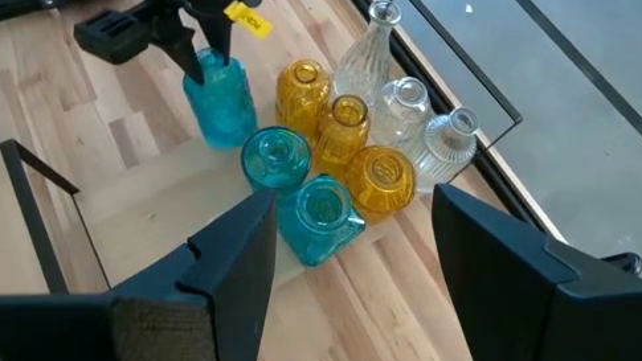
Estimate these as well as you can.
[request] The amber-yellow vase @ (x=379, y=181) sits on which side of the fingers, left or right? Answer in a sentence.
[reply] From the hand's current position, the amber-yellow vase @ (x=379, y=181) is to the right.
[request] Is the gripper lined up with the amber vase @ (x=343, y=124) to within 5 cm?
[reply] No.
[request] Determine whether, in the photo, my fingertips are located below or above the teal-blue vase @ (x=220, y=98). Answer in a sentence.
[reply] In the photo, the fingertips are below the teal-blue vase @ (x=220, y=98).
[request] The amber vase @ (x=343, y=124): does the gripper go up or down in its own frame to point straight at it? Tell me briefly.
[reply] You'd move down.
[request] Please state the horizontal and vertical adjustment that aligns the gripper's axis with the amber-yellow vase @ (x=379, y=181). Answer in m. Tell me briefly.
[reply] Move the gripper 0.049 m right and 0.131 m down.
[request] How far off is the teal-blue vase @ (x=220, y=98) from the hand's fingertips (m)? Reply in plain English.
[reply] Straight-line range from the fingertips to the teal-blue vase @ (x=220, y=98): 0.337 m.
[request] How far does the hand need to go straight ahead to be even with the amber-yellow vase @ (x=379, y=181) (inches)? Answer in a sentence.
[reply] The approach-axis offset between the TCP and the amber-yellow vase @ (x=379, y=181) is 10.5 in.
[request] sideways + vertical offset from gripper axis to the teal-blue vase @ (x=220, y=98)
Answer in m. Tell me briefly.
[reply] Shift 0.105 m left and 0.064 m down.
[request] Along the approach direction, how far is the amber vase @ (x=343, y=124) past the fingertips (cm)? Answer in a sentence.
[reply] Measured along the approach axis, the fingertips are short of the amber vase @ (x=343, y=124) by 29.8 cm.
